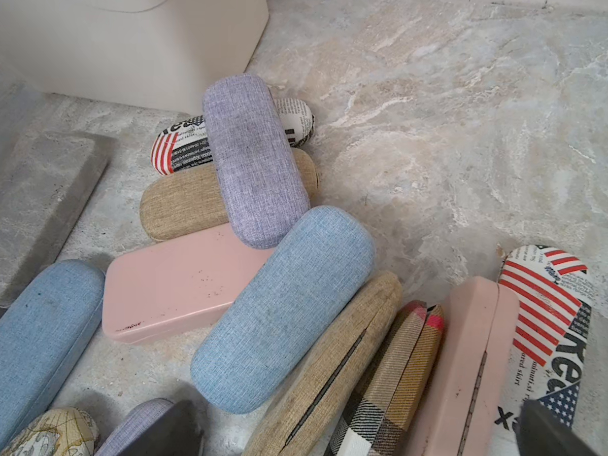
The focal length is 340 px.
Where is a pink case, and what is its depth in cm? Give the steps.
Position in the image: (172, 285)
Opposite edges: (174, 239), (199, 327)
Size in pixels = √((199 − 174)² + (327 − 239)²) = 91 px
Actual size ≈ 7.3 cm
Distance = focal length × actual size / size in pixels = 340 × 7.3 / 91 = 27.3 cm
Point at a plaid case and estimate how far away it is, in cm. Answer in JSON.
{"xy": [382, 403], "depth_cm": 19.9}
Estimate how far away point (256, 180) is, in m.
0.26
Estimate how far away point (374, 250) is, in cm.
23.4
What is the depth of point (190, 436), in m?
0.08
